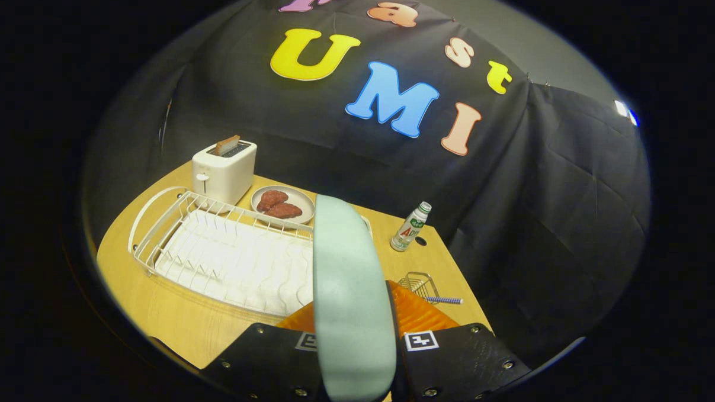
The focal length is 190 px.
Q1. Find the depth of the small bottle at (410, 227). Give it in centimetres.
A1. 56.5 cm

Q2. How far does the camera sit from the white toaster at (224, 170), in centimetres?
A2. 37.8 cm

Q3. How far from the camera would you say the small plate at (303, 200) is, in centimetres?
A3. 64.2 cm

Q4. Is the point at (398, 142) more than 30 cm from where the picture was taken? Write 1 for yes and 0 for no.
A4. 1

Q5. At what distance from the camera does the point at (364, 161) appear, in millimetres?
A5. 831 mm

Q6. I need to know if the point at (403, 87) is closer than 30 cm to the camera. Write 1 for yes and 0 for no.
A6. 0

